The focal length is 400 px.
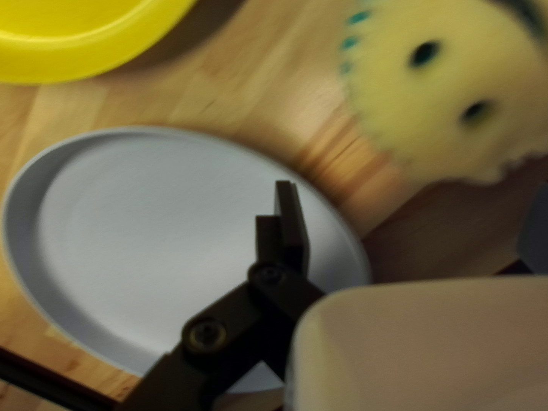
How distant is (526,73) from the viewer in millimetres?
161

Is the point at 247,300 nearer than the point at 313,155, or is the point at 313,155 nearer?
the point at 247,300

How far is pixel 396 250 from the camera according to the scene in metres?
0.270

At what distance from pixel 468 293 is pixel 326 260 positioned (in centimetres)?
19.6

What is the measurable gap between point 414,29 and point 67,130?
0.651 ft

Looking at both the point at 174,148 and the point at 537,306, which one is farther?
the point at 174,148

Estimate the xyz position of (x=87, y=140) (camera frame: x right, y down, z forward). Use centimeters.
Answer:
(-10.7, -3.7, 22.4)

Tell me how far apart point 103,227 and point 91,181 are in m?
0.039

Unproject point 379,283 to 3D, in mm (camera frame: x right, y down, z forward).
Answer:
(73, 54, 286)

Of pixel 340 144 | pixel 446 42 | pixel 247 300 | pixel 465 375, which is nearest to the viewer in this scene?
pixel 465 375

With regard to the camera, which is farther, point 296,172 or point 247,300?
point 296,172

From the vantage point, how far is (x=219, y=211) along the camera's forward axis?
260 mm

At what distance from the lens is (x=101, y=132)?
218 mm

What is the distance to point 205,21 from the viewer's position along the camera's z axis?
7.69 inches

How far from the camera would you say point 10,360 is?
39.8 centimetres

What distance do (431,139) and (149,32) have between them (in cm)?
13.8

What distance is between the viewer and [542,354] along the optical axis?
0.067 m

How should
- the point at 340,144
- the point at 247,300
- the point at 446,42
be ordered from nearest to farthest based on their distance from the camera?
the point at 247,300 < the point at 446,42 < the point at 340,144

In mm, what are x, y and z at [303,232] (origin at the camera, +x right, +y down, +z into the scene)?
(8, 8, 115)

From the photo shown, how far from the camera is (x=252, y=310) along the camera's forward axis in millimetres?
99

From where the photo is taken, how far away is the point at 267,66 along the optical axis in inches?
8.11

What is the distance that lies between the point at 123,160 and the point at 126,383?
0.888ft

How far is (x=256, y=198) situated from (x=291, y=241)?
5.62 inches
